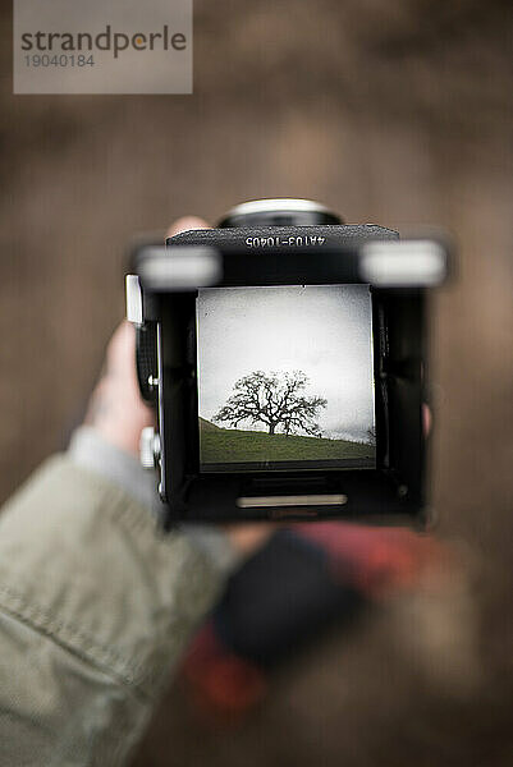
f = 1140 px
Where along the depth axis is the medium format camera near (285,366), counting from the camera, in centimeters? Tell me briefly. Roughly 38.5cm.
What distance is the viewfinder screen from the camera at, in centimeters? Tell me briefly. Close to 38.5cm.
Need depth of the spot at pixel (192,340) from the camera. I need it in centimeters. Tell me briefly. Close to 39.7cm.
